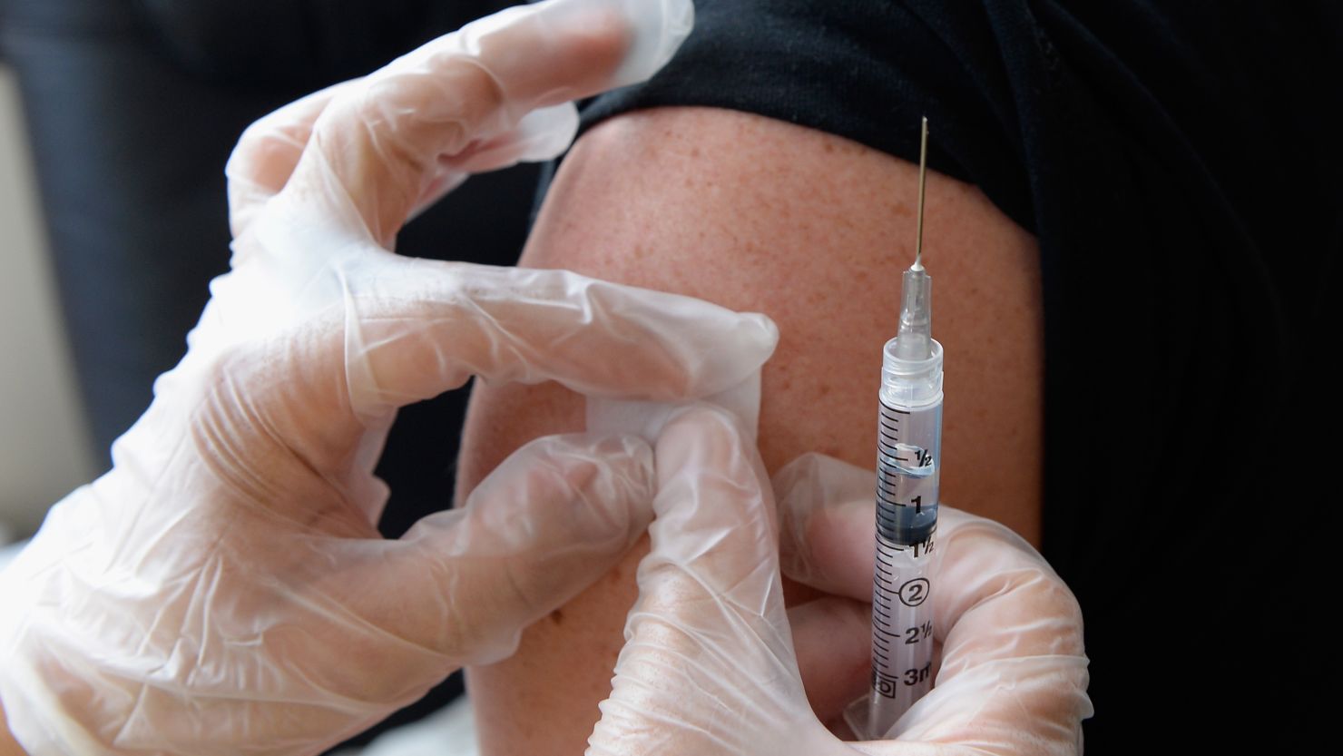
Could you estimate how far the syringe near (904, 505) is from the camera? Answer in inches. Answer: 12 in.
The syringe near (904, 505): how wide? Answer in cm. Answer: 1 cm.
